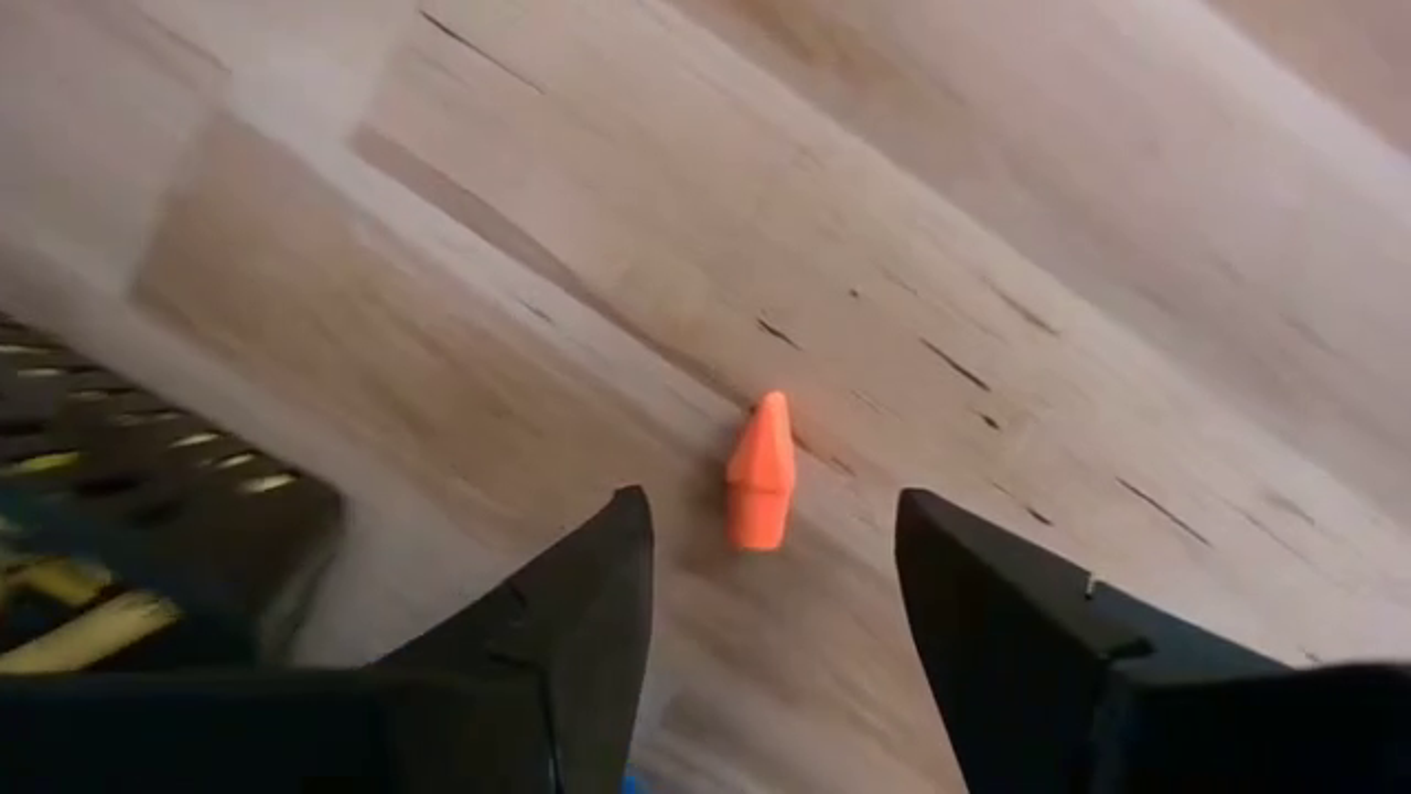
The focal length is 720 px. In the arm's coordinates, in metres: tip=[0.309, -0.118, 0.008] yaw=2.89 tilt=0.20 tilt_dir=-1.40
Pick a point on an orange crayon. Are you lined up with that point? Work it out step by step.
Orange crayon: pixel (761, 473)
Where the gripper would land: (788, 497)
Offset right in the image ~ -0.004 m
Offset up in the image ~ 0.004 m
Image right, in the arm's axes = (cos(yaw), sin(yaw)) = (cos(2.89), sin(2.89)) = (-0.969, 0.249)
Image up, in the arm's axes = (-sin(yaw), cos(yaw)) = (-0.249, -0.969)
Move = offset right * image right + offset up * image up = -0.004 * (-0.969, 0.249) + 0.004 * (-0.249, -0.969) = (0.003, -0.005) m
Target = tip + move = (0.309, -0.118) + (0.003, -0.005) = (0.312, -0.123) m
Length of the move = sqrt(0.003**2 + (-0.005)**2) = 0.006 m
Lined up (within 0.02 m)? 0.006 < 0.02, so yes
